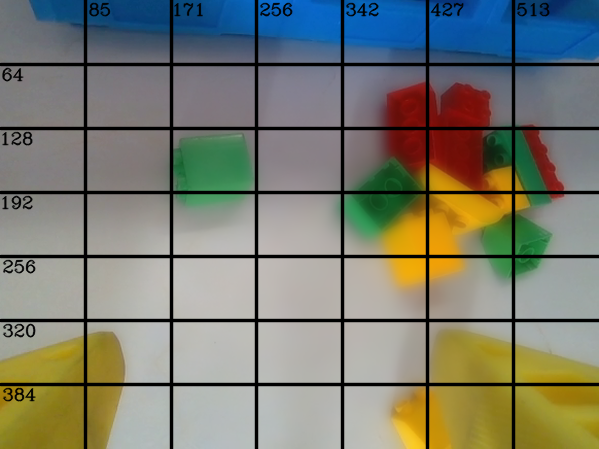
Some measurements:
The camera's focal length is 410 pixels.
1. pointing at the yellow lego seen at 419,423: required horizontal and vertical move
Right 83 mm, down 141 mm
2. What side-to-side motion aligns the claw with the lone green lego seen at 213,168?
Left 35 mm
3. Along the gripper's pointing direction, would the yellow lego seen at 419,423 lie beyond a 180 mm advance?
Nope
